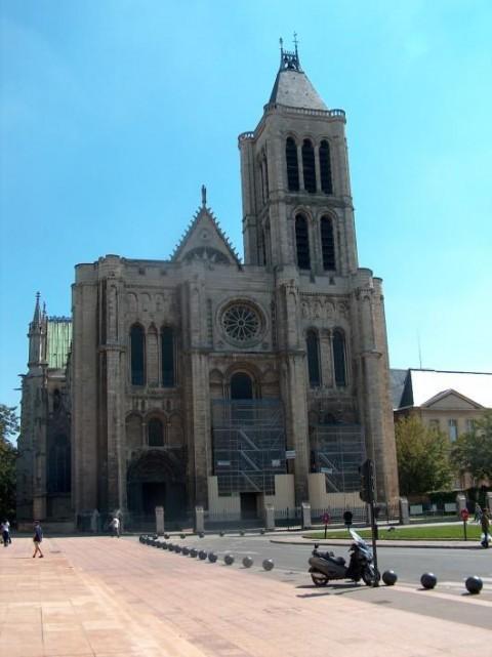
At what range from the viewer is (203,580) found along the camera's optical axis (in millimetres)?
18094

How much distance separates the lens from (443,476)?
209ft

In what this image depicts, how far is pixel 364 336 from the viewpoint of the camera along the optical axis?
191ft

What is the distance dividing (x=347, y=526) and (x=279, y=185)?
30536 mm

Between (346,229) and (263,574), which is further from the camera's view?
(346,229)

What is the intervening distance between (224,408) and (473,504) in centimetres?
1779

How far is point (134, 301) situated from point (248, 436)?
12359 millimetres

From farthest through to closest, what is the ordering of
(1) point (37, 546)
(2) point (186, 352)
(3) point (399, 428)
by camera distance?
(3) point (399, 428) > (2) point (186, 352) > (1) point (37, 546)

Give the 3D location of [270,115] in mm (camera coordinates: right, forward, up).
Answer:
(1963, 63719, 17373)

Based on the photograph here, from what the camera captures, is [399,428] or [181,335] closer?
[181,335]

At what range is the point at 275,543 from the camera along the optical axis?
3328 centimetres

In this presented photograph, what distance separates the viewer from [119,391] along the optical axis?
5172 centimetres

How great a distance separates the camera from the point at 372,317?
5903 centimetres

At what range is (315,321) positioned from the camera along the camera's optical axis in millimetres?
58969

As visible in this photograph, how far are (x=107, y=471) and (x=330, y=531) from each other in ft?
52.9

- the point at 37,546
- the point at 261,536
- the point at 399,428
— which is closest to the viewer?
the point at 37,546

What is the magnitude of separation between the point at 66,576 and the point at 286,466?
35.2 meters

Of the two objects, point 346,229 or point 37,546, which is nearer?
point 37,546

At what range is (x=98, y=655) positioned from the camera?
8.83 metres

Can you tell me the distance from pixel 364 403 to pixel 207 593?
43208 millimetres

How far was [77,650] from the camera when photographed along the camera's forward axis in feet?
30.1

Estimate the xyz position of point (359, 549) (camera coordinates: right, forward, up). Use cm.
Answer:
(224, 1545, -438)

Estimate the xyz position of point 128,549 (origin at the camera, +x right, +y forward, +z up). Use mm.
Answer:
(-4775, 31812, -9007)
